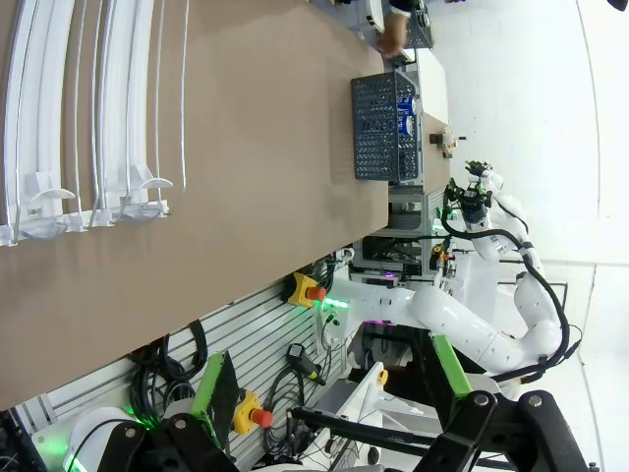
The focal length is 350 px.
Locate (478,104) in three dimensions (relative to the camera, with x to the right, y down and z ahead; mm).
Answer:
(1985, -1899, 3937)

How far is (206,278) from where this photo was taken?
0.502 meters

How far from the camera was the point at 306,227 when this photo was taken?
73.9cm

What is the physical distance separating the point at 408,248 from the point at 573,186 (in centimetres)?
233.7

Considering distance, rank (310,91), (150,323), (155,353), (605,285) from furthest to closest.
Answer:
(605,285), (310,91), (155,353), (150,323)

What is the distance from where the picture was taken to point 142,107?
36.5 cm

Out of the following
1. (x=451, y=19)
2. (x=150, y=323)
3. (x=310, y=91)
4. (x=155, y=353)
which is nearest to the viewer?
(x=150, y=323)

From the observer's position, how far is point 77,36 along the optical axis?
0.269 metres

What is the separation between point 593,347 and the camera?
3.553 metres

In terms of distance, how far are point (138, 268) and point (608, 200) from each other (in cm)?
458.6

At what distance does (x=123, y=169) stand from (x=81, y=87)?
0.111 m

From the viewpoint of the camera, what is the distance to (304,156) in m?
0.712

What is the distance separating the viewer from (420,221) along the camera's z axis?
296.0 centimetres

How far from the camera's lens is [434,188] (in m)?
3.082

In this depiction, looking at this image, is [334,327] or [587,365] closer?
[334,327]

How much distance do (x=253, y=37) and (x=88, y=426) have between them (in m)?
0.683

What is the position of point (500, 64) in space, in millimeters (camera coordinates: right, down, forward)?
(2253, -2390, 3633)

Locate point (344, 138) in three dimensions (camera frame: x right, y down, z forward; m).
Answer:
(0.058, -0.296, 0.869)

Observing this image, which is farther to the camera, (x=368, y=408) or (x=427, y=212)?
(x=427, y=212)

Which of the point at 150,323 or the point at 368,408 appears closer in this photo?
the point at 150,323

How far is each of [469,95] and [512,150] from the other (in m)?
0.898

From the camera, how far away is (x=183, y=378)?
1.965 feet

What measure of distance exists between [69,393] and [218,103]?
1.620 feet
